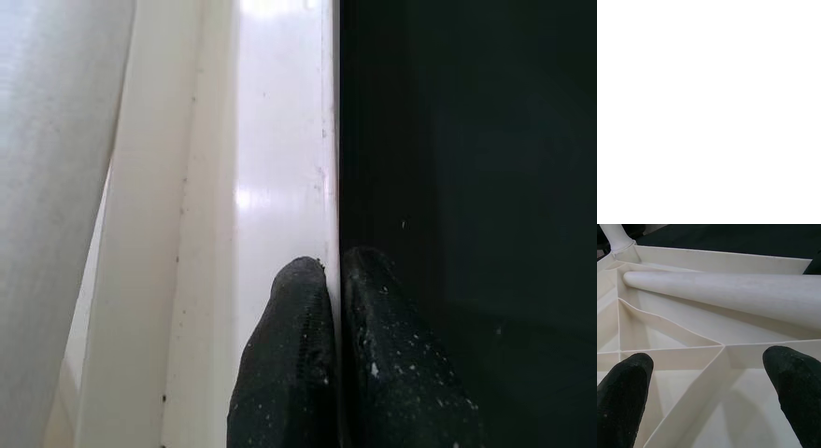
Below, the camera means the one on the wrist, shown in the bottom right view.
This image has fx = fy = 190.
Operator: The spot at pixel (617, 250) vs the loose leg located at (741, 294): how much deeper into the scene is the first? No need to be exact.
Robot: Just about 17 cm.
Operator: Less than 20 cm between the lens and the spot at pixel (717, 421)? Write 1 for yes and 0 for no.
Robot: 1
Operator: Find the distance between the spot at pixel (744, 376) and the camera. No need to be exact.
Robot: Estimated at 16 cm.
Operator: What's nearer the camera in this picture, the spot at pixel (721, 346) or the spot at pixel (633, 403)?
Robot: The spot at pixel (633, 403).
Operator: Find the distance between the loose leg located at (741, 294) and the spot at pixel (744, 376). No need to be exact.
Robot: 7 cm or so.
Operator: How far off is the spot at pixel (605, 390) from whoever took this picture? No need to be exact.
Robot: Approximately 6 cm.
